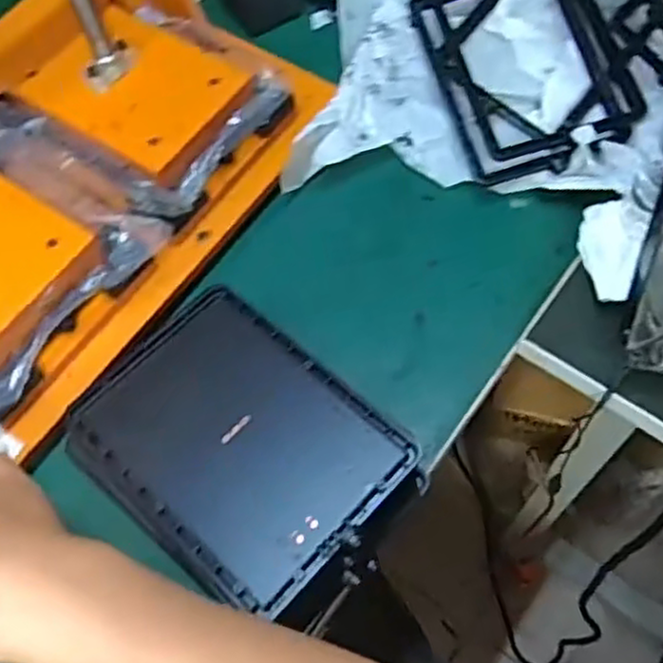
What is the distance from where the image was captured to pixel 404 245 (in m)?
0.53

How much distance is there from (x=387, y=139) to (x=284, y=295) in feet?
0.48

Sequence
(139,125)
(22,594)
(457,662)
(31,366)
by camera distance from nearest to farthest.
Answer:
(22,594)
(31,366)
(139,125)
(457,662)

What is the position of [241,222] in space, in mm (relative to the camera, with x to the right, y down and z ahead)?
(-63, -77, 521)

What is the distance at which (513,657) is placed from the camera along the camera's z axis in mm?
1082

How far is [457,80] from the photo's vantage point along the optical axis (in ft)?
1.78

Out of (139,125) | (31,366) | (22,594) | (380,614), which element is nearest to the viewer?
(22,594)

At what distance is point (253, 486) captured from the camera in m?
0.39

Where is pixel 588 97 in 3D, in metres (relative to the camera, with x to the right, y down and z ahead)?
(0.191, -0.174, 0.543)

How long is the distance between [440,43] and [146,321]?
30.0 cm

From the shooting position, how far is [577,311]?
47.4 cm

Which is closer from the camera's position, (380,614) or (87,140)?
(87,140)

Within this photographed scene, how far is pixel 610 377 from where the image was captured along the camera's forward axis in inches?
17.87

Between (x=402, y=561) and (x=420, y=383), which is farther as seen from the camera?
(x=402, y=561)

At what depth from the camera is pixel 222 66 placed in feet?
1.72

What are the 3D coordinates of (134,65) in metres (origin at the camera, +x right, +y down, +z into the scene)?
(-0.138, -0.187, 0.521)

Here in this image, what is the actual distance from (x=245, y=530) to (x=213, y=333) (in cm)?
11.7

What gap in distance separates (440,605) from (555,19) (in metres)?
0.84

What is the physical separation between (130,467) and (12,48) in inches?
13.53

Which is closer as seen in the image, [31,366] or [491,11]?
[31,366]

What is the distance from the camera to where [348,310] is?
0.51 meters

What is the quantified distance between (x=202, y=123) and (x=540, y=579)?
84.4 cm

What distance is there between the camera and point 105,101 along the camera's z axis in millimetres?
510
